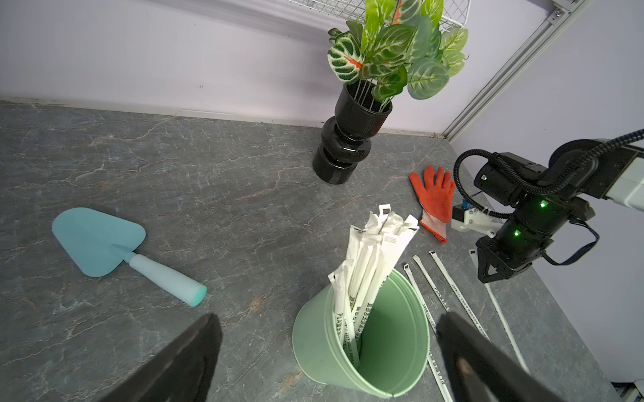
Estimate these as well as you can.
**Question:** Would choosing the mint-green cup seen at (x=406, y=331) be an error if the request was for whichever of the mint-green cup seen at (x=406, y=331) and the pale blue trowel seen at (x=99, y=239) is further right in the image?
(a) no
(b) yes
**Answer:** a

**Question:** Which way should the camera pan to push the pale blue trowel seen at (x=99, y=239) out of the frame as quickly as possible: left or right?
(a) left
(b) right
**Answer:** b

